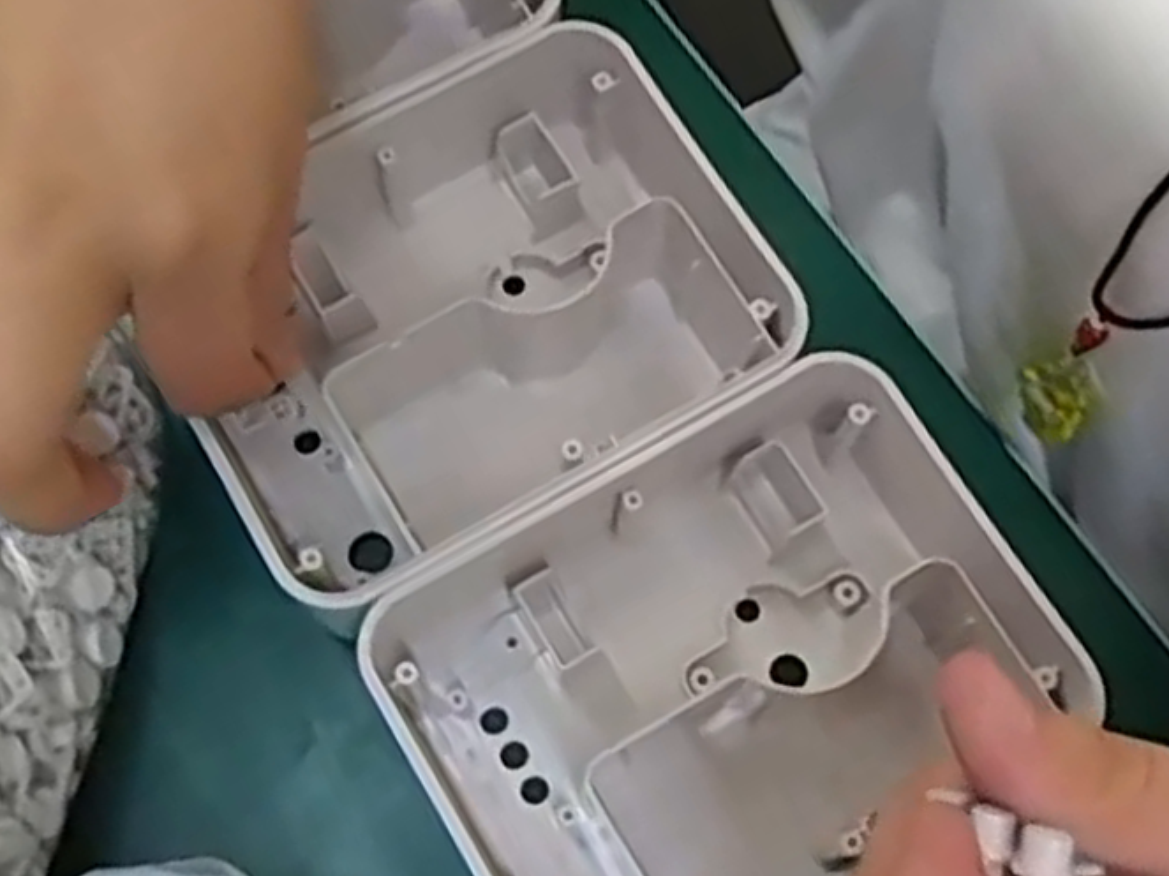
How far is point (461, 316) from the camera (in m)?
0.27
